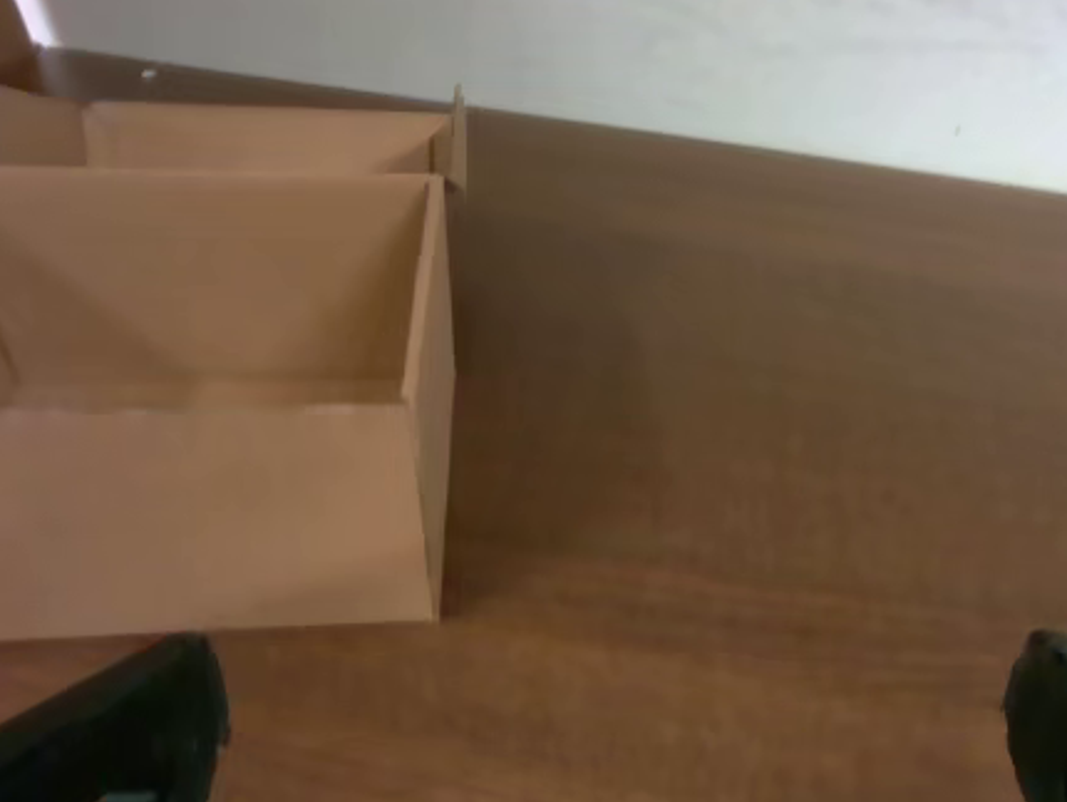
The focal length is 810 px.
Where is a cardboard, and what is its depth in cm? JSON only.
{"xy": [140, 346], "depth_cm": 34.3}
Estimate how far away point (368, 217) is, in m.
0.313
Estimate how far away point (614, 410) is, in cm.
36.6
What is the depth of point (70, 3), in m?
0.625
